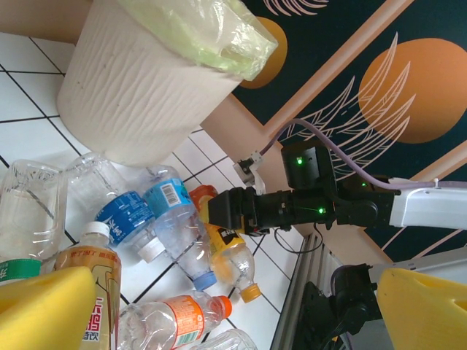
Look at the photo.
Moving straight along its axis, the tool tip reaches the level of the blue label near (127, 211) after 229 mm.
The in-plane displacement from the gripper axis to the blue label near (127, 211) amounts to 132 mm to the left and 124 mm down.
